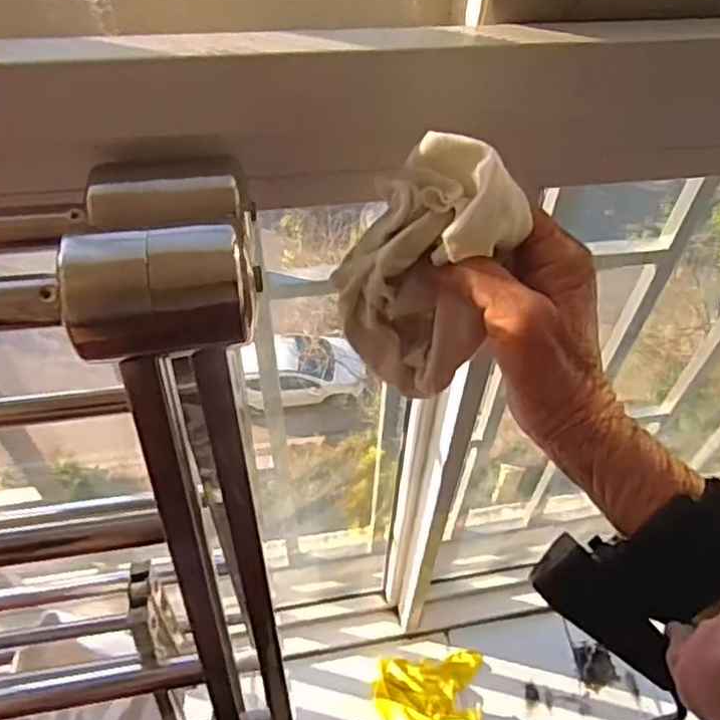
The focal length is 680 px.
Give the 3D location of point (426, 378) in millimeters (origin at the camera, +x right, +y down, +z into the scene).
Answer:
(31, 8, 319)

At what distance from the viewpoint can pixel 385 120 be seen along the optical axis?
335mm

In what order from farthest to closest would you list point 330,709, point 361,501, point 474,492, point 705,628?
point 474,492 → point 361,501 → point 330,709 → point 705,628

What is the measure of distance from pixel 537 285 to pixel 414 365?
6.9 cm

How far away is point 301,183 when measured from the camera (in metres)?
0.342

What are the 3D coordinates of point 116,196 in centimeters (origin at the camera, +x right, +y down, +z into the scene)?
(-10.3, -7.0, 29.0)

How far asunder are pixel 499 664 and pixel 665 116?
38.01 inches

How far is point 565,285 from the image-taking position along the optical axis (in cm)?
29.0

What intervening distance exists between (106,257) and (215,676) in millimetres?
289

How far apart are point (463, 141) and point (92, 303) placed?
15.9 centimetres

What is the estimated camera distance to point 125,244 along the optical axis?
26.2 centimetres

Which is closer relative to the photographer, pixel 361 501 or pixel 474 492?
pixel 361 501

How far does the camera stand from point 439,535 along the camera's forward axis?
3.983 ft

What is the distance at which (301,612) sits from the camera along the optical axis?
3.660 ft

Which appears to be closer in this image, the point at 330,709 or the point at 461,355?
the point at 461,355

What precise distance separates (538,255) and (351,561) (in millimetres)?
894

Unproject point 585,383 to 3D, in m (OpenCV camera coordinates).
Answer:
(0.097, 0.009, 0.288)

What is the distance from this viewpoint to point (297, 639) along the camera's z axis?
3.687 ft

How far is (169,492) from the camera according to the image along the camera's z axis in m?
0.327

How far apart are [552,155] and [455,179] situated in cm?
10.5

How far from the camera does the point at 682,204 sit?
0.631m

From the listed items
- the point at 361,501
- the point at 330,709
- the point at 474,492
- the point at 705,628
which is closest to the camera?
the point at 705,628

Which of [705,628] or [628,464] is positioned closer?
[705,628]
